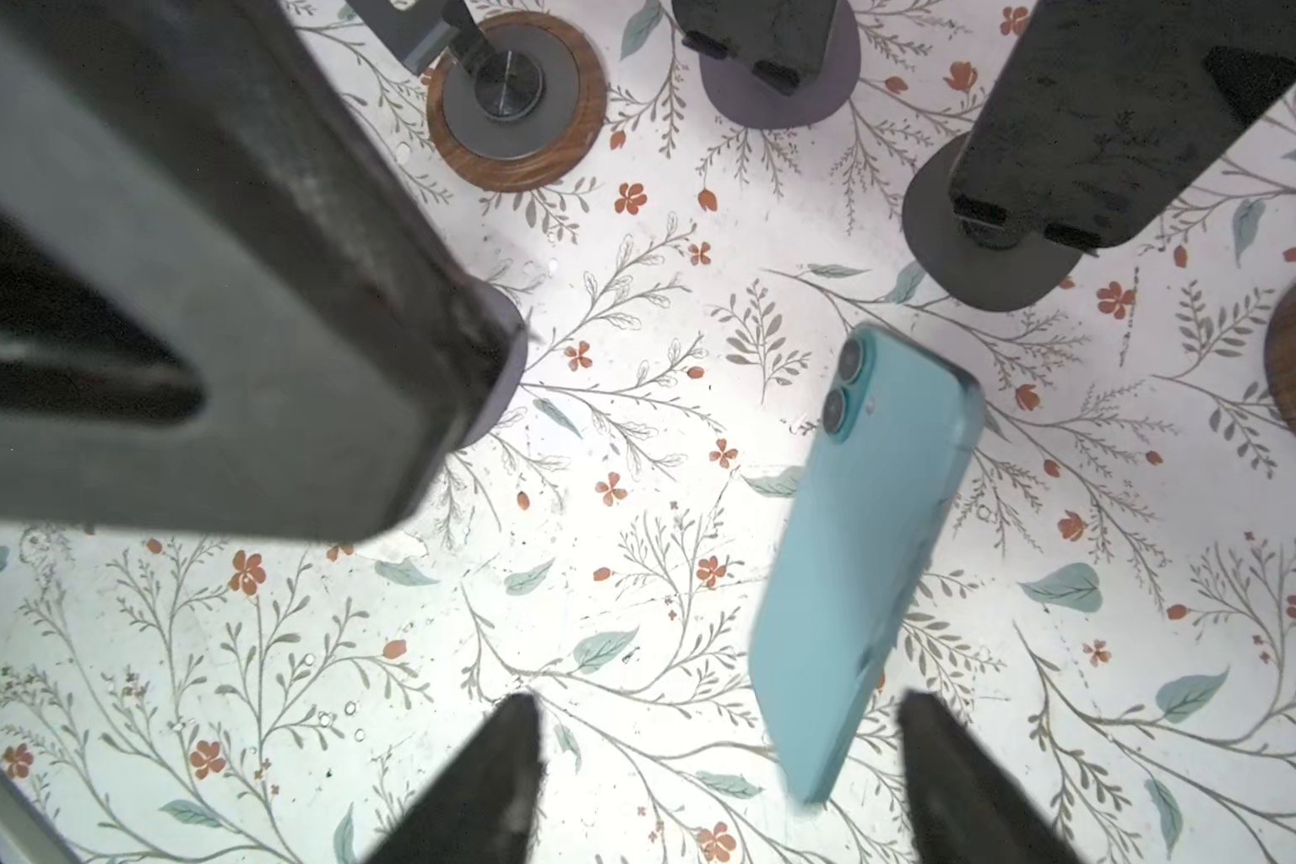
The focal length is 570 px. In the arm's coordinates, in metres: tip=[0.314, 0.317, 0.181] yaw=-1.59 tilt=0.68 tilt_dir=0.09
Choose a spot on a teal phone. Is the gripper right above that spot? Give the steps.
Teal phone: pixel (905, 408)
Going straight down, the gripper lands at: (750, 602)
Error right in the image: about 0.050 m
Error up in the image: about 0.063 m
Image right, in the arm's axes = (cos(yaw), sin(yaw)) = (cos(-1.59), sin(-1.59)) = (-0.019, -1.000)
Image up, in the arm's axes = (-sin(yaw), cos(yaw)) = (1.000, -0.019)
Move = error right * image right + error up * image up = 0.050 * (-0.019, -1.000) + 0.063 * (1.000, -0.019) = (0.062, -0.051) m
Goal = tip + move = (0.314, 0.317) + (0.062, -0.051) = (0.376, 0.266) m
Length of the move = sqrt(0.062^2 + (-0.051)^2) = 0.080 m
Lined up (within 0.02 m)? 0.080 >= 0.02, so no
